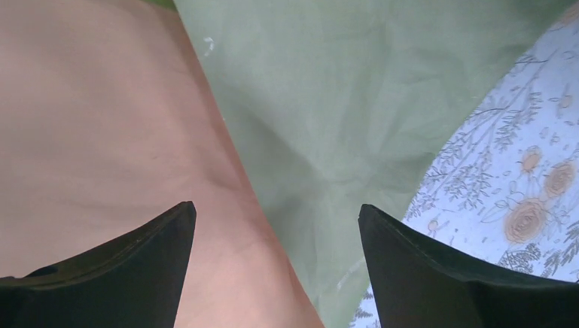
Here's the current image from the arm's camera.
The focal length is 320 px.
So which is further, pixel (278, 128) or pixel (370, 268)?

pixel (278, 128)

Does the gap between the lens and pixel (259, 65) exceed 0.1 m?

yep

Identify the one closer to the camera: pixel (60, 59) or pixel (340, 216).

pixel (60, 59)

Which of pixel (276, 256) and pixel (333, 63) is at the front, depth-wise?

pixel (333, 63)

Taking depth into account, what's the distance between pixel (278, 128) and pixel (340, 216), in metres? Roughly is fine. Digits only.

0.08

